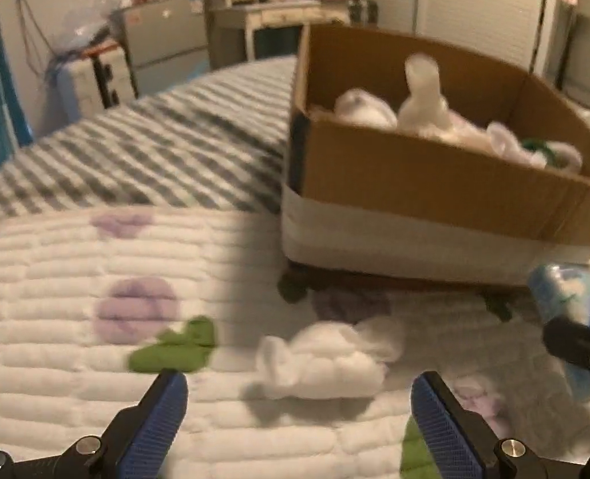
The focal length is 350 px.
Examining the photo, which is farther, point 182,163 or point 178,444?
point 182,163

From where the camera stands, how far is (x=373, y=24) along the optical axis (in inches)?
80.00

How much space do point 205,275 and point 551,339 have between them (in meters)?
0.191

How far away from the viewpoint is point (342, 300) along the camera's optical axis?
20.3 centimetres

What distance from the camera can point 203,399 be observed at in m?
0.148

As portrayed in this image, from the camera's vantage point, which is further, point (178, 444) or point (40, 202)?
point (40, 202)

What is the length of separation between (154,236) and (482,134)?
0.255 metres

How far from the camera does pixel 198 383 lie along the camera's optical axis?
6.04 inches

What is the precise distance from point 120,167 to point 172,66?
58.62 inches

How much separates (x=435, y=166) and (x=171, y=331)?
0.489 feet

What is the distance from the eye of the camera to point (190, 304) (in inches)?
7.27

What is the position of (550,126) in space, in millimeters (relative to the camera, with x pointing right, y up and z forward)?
(218, 106, 236)

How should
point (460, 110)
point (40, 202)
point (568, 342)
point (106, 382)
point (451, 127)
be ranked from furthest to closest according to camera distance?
point (460, 110), point (40, 202), point (451, 127), point (106, 382), point (568, 342)

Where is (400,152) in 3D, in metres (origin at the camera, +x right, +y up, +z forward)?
(0.042, 0.036, 0.137)

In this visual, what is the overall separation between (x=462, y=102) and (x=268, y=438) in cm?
31.8

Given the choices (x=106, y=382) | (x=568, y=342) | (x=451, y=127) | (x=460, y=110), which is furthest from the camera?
(x=460, y=110)

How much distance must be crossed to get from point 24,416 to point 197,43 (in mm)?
1775

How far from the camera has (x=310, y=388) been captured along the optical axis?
142 mm

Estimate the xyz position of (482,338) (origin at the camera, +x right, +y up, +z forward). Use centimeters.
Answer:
(11.6, -5.8, 18.9)

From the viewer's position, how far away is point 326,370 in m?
0.142

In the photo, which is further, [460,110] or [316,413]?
[460,110]

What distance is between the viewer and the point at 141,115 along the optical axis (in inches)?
14.51

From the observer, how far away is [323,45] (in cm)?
26.6
